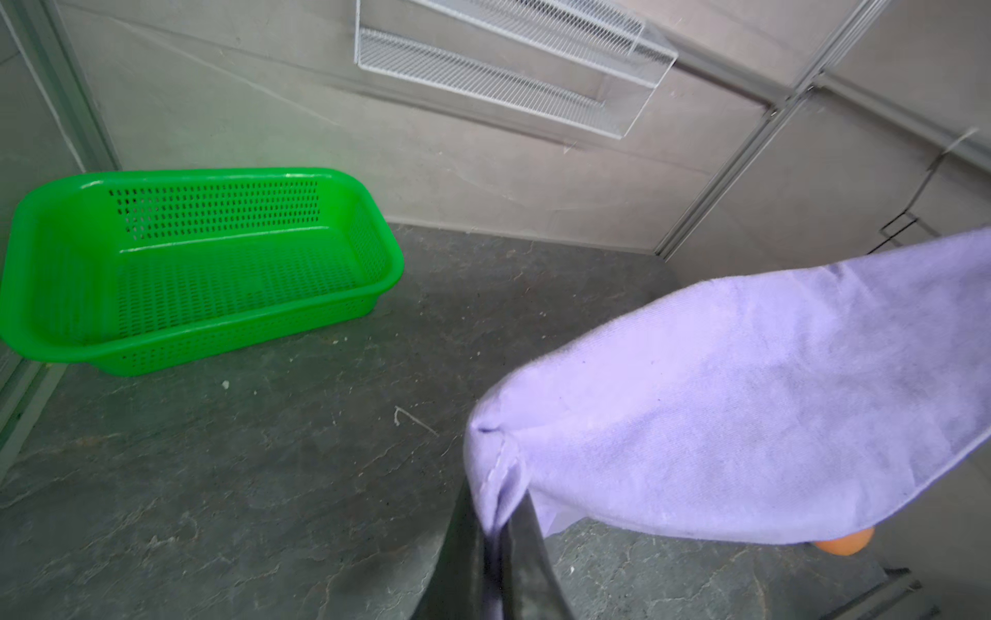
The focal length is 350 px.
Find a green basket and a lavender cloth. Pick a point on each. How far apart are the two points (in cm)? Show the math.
Green basket: at (160, 269), depth ≈ 47.3 cm
Lavender cloth: at (683, 440), depth ≈ 14.5 cm
Gap across the image ≈ 54.5 cm
Depth gap = 47.3 − 14.5 = 32.8 cm
Straight-line distance = √(gap across the image² + depth gap²) = √(54.5² + 32.8²) = 63.6 cm
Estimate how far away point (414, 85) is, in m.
0.559
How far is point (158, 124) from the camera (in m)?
0.512
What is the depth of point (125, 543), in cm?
31.1
